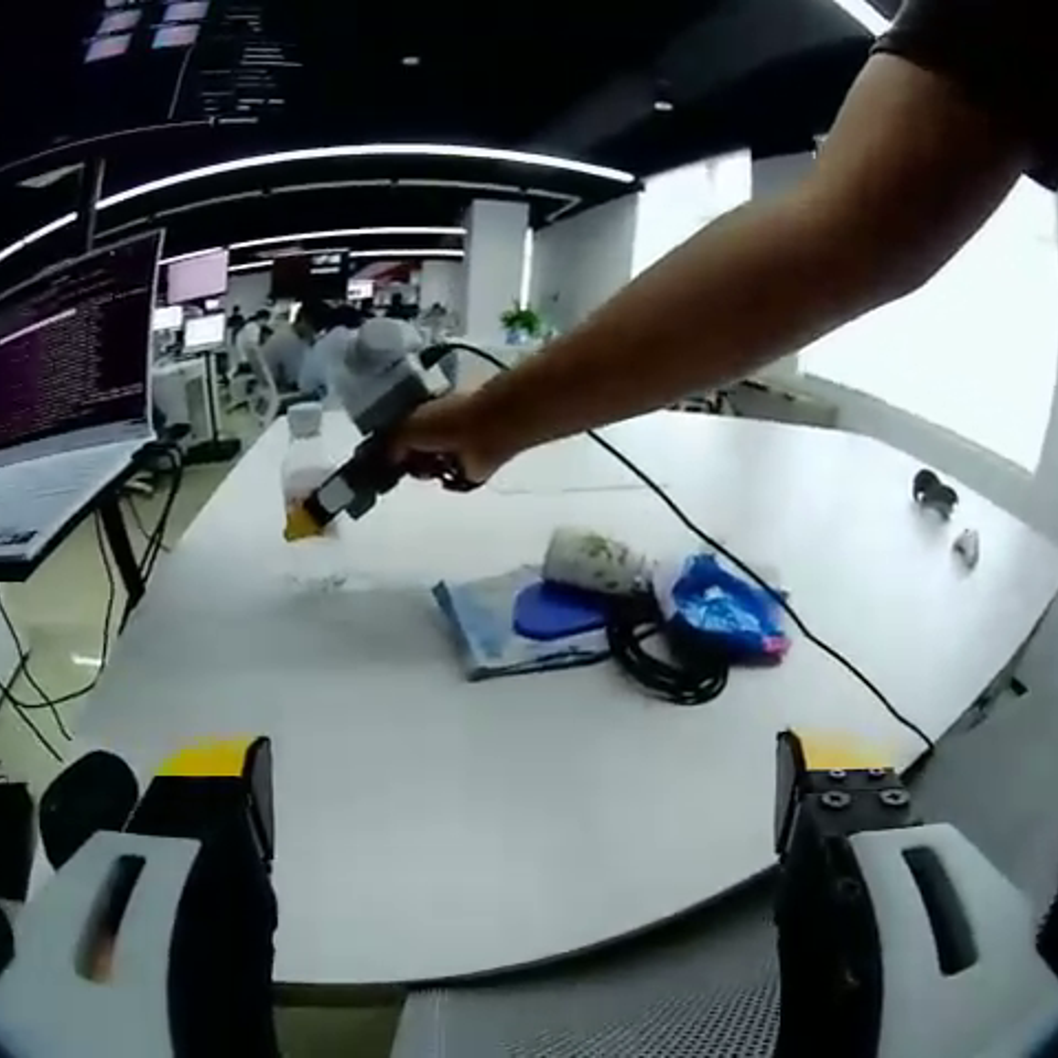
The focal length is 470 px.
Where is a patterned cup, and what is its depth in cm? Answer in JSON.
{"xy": [596, 560], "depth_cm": 40.1}
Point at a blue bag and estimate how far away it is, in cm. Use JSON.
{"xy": [724, 609], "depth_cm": 37.7}
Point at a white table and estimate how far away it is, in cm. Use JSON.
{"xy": [417, 772], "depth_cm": 26.4}
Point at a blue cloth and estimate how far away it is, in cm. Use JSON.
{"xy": [494, 629], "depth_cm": 38.4}
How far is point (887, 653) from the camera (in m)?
0.370
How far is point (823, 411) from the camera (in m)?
2.231
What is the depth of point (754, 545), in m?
0.573
